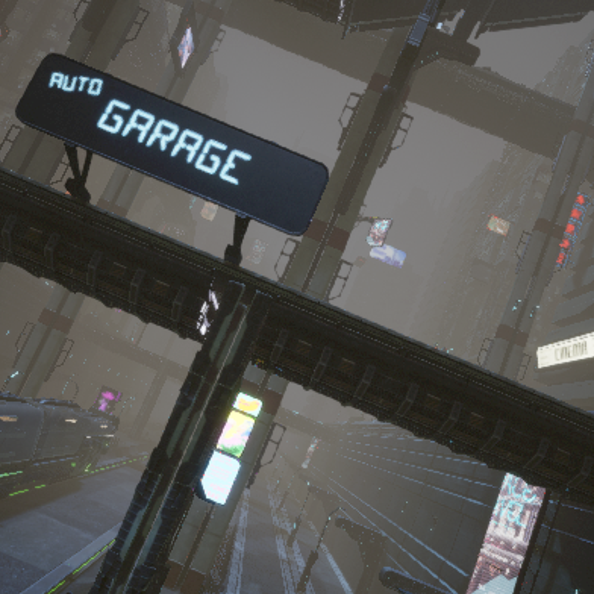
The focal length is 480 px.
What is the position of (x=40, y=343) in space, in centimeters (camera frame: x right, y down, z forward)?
(-1800, 337, 3308)

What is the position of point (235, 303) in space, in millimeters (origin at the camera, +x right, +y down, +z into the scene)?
(-1843, 285, 14404)

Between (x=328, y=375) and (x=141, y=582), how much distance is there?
7.72 meters

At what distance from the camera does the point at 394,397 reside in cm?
1393

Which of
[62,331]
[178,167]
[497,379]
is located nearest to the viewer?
[178,167]

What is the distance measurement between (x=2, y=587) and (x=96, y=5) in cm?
2812

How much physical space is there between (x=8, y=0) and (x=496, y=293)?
60.9 m

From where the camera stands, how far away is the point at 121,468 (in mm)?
47705

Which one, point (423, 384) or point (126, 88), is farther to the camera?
point (423, 384)

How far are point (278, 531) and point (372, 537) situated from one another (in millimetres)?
15639

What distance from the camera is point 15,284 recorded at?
49491 mm

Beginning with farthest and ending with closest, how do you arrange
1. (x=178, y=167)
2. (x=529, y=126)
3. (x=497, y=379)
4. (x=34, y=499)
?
(x=529, y=126), (x=34, y=499), (x=497, y=379), (x=178, y=167)

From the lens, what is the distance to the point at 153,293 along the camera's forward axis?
46.5 ft

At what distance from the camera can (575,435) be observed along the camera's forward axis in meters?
13.6

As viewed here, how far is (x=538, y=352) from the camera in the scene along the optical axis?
4663 centimetres

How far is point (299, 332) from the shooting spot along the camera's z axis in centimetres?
1409

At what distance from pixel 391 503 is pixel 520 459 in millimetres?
22713

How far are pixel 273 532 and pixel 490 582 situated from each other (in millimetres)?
27297

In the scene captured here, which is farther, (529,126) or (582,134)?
(529,126)

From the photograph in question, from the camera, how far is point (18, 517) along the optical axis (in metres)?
24.3

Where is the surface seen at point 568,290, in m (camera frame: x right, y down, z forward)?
(26.15, -0.29, 48.34)

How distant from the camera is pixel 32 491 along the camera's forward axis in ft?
94.3

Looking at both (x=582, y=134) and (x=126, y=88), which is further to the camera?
(x=582, y=134)
